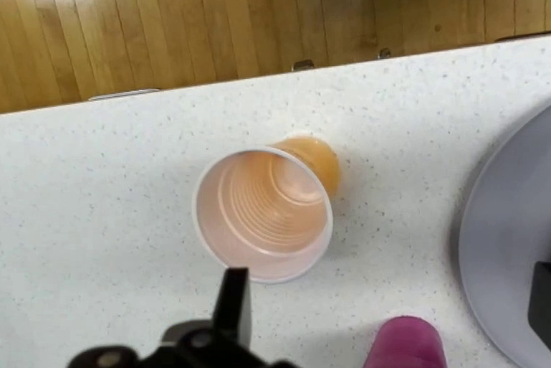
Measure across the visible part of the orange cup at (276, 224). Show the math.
Physical size: about 9.0 cm
Edges: (211, 166), (316, 261)
Apparent size = sqrt((316 - 211)^2 + (261 - 166)^2) = 142 px
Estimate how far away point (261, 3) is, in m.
1.24
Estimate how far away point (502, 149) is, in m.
0.38
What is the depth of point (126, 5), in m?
1.33
